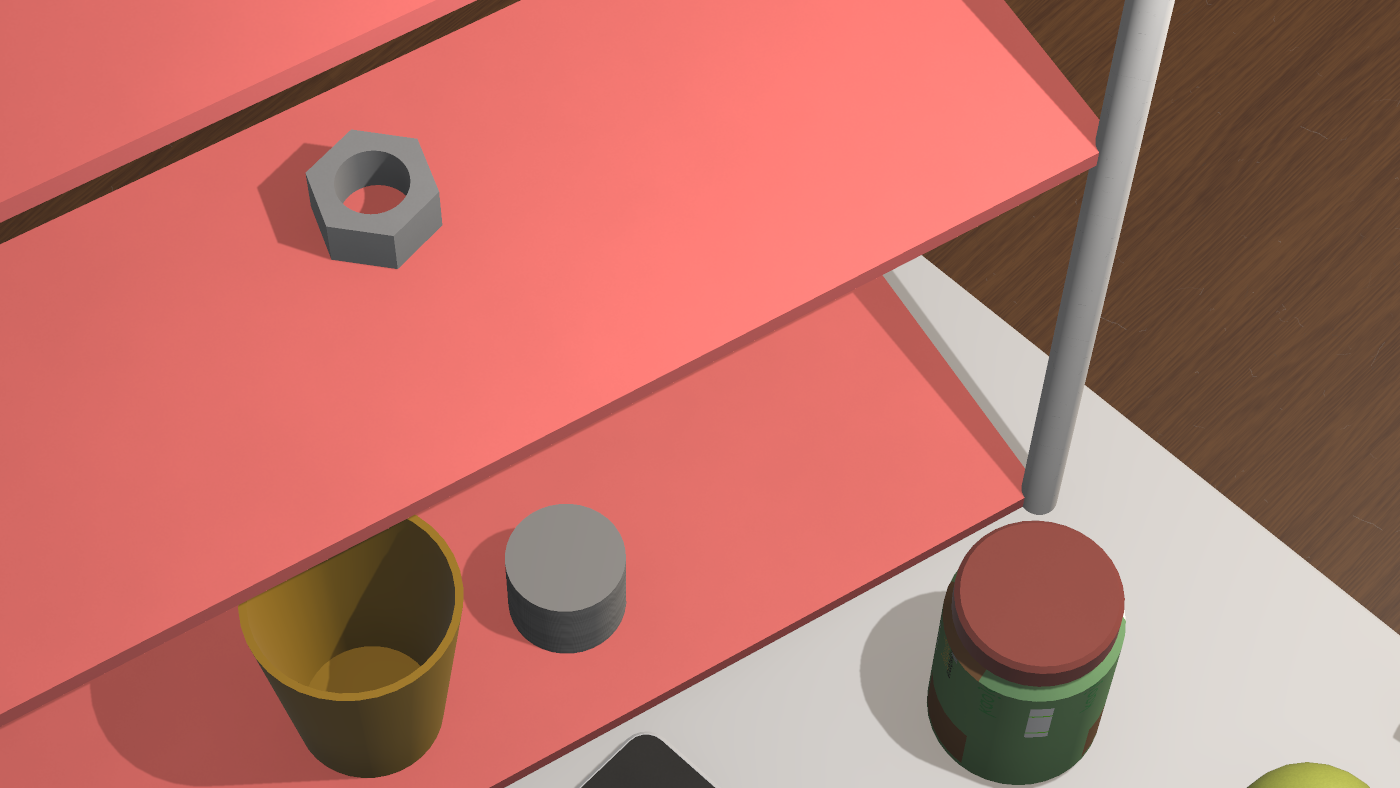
Estimate the distance from the camera to the cup at pixel 363,647.
Depth: 127 centimeters.
The cylinder at pixel 566,578 from the cup at pixel 363,647, distance?
Just about 9 centimeters.
From this vantage point, how far off is the cylinder at pixel 566,578?
125 centimeters or so.
Between the nut at pixel 363,170 and the spot at 899,531, which is further from where the shot was taken?
It's the spot at 899,531.
The spot at 899,531 from the spot at 969,722, distance?
11 centimeters or so.
Let me know the depth of the jar at pixel 1026,652.
Its depth is about 117 centimeters.
